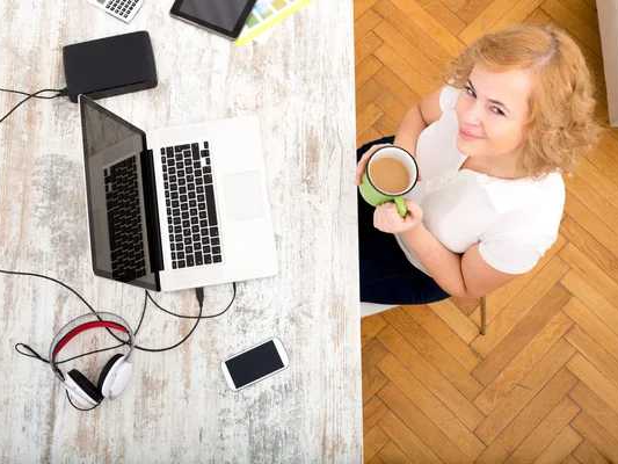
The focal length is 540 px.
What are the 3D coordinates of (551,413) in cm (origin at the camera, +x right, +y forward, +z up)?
(86, 189, -64)

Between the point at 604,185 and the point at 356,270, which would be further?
the point at 604,185

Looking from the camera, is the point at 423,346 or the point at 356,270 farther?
the point at 423,346

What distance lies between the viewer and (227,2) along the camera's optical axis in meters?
1.29

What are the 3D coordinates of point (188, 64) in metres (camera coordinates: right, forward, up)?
(-0.29, 1.29, 0.40)

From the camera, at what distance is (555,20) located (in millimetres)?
2190

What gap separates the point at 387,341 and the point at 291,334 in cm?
88

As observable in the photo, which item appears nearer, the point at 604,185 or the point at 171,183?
the point at 171,183

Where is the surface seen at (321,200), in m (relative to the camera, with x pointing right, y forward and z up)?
(0.03, 1.22, 0.07)

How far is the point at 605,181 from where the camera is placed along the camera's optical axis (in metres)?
2.05

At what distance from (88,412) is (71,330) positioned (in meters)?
0.18

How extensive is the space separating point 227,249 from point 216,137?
0.26 metres

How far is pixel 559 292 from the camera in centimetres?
198

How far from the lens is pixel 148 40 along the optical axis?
127 cm

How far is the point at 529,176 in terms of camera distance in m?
1.09

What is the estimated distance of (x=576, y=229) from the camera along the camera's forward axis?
6.61 feet

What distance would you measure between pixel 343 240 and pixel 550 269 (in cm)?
114

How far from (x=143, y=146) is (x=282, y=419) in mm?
680

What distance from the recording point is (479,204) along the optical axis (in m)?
1.14

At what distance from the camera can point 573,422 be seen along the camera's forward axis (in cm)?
188

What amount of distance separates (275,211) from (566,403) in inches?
53.9
